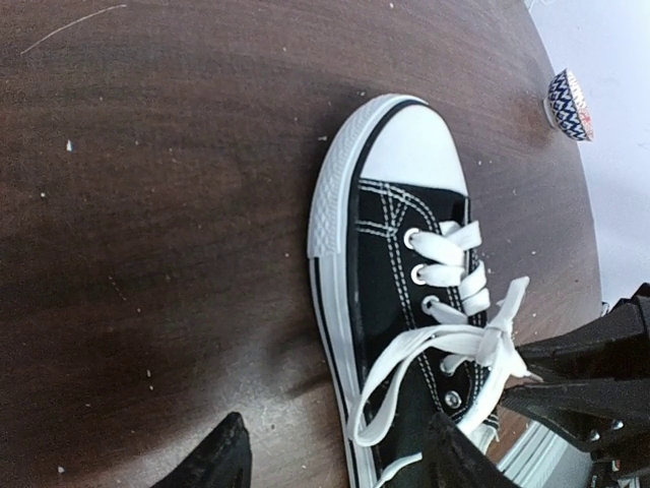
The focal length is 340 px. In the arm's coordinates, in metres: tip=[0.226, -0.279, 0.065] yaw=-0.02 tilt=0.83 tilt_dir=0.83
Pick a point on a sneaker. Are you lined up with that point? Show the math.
Sneaker: pixel (413, 350)
Where the gripper would land, going straight down: (259, 392)
Gap right in the image ≈ 0.051 m
Gap up in the image ≈ 0.020 m
Image right, in the arm's axes = (cos(yaw), sin(yaw)) = (cos(-0.02), sin(-0.02)) = (1.000, -0.020)
Image up, in the arm's axes = (-sin(yaw), cos(yaw)) = (0.020, 1.000)
Move = gap right × image right + gap up × image up = 0.051 × (1.000, -0.020) + 0.020 × (0.020, 1.000) = (0.051, 0.019) m
Target = tip + move = (0.226, -0.279) + (0.051, 0.019) = (0.277, -0.260) m
Length of the move = √(0.051² + 0.019²) = 0.054 m
Lined up (within 0.02 m)? 0.054 ≥ 0.02, so no
